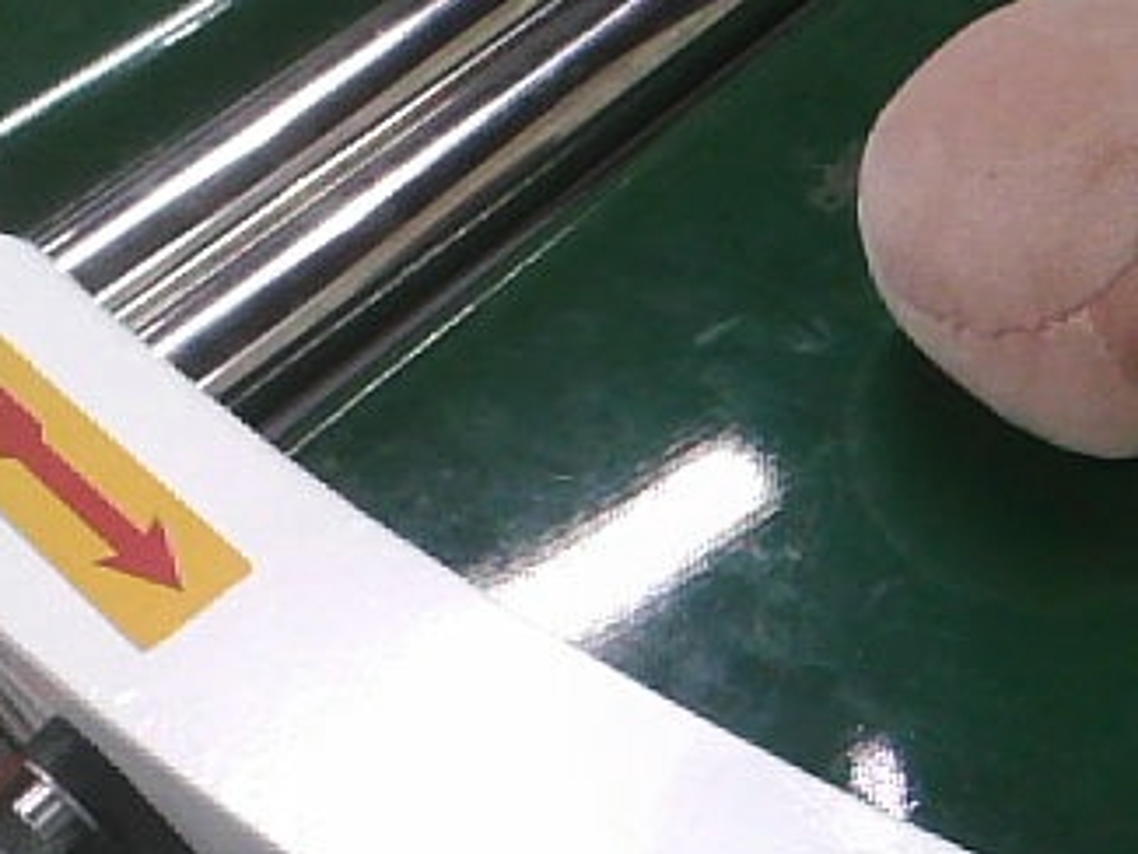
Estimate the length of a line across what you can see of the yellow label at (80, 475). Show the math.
Physical size ≈ 2.4 cm
Opposite edges: (24, 533), (115, 440)
Size in pixels = √((115 - 24)² + (533 - 440)²) = 130 px
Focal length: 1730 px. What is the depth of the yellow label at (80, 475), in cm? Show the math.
Distance = focal length × physical size / size in pixels = 1730 × 2.4 / 130 = 31.9 cm
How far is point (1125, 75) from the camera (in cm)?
31.4
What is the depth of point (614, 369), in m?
0.392
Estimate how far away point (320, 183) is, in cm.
42.7
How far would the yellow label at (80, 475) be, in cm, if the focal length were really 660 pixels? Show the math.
Distance = focal length × physical size / size in pixels = 660 × 2.4 / 130 = 12.2 cm
